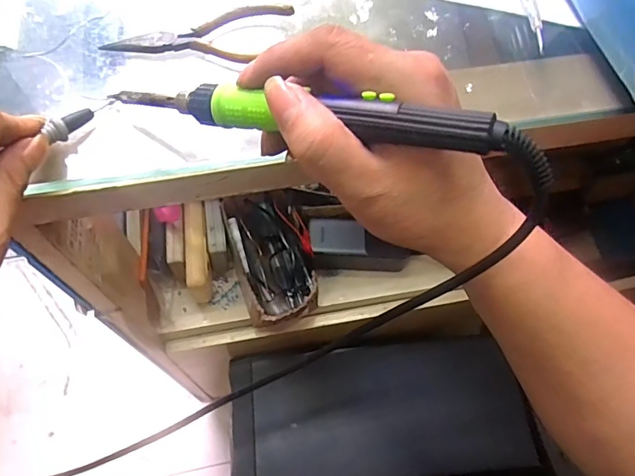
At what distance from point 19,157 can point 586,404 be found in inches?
13.10

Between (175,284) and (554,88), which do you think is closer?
(554,88)

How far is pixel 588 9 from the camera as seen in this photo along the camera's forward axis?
1.098 ft

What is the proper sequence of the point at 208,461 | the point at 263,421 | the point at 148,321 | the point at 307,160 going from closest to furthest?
1. the point at 307,160
2. the point at 148,321
3. the point at 263,421
4. the point at 208,461

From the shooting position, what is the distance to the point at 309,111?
0.654 feet

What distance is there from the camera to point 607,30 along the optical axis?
1.049 feet

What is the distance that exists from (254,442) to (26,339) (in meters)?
0.749

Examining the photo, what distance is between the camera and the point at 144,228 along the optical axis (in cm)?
59.3

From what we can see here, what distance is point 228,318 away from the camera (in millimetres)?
609

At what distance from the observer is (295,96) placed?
20.3 centimetres

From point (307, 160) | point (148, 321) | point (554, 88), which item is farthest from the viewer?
point (148, 321)

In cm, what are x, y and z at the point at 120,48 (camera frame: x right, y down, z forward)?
(-12.9, -12.4, 31.3)

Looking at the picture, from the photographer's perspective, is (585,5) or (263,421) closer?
(585,5)

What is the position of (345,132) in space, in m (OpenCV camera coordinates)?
(0.012, -0.044, 0.202)

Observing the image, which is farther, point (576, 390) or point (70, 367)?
point (70, 367)

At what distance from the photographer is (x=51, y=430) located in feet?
3.369

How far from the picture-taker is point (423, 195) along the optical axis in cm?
21.8

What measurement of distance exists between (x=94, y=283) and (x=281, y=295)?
225 mm

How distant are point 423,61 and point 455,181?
0.055m

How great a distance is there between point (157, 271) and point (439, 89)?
45.4cm

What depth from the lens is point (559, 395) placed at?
0.279 metres

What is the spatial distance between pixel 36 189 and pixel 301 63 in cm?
17.0

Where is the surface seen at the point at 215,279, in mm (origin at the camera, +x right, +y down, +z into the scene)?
(-133, 54, 626)
